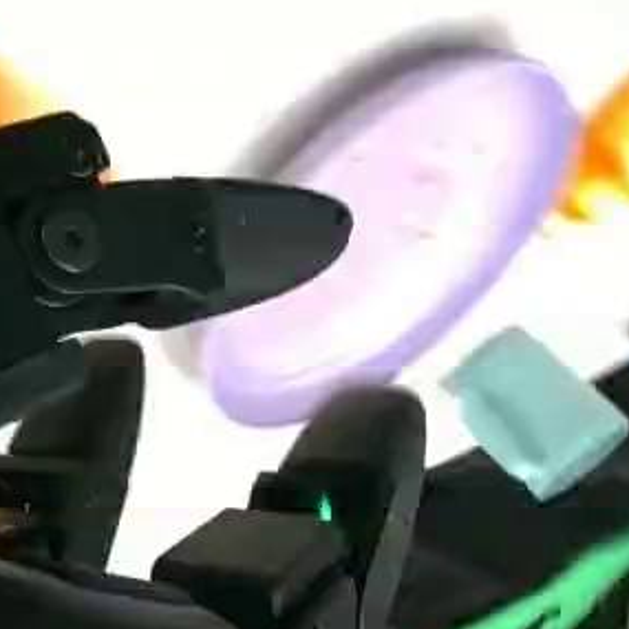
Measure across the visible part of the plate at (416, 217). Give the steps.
Physical size ≈ 19.1 cm
Edges: (214, 401), (546, 68)
Apparent size = √((546 − 214)² + (401 − 68)²) = 470 px
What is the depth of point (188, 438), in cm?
45.0
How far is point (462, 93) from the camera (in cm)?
33.7
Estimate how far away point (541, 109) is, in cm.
36.7
